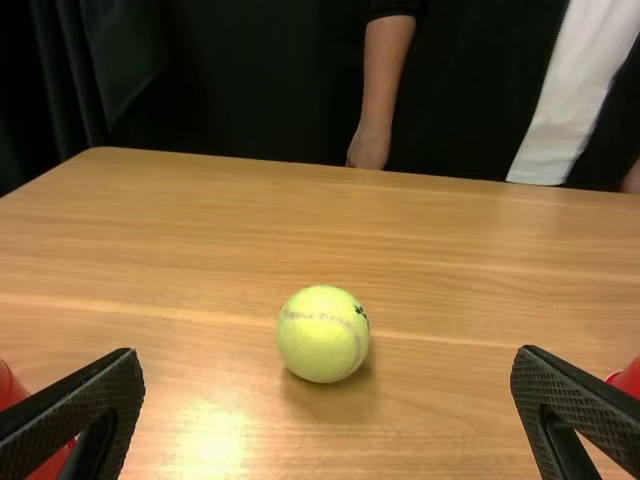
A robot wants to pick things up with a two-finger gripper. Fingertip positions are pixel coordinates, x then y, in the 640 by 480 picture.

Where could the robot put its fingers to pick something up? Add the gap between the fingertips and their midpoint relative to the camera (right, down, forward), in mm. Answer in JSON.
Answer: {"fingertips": [[266, 329], [380, 341]], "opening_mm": 78, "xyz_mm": [0, 66, 266]}

